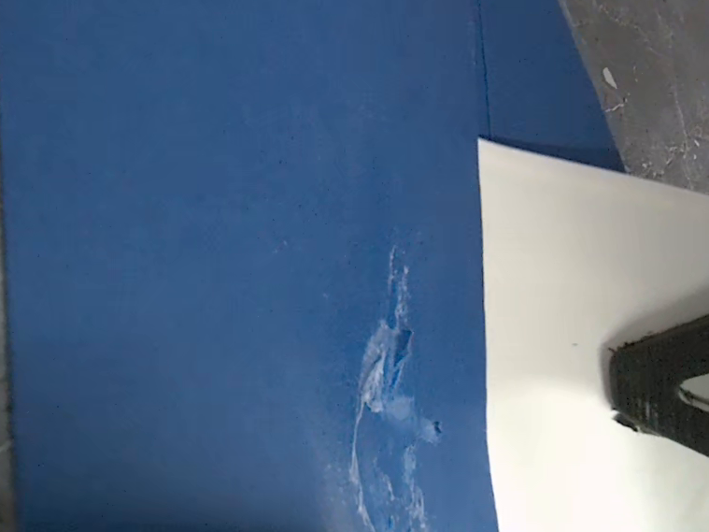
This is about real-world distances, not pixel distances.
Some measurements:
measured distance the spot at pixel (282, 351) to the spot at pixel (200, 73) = 0.043 metres.
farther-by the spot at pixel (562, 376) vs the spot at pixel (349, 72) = 0.021 metres.
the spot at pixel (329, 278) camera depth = 0.113 metres.
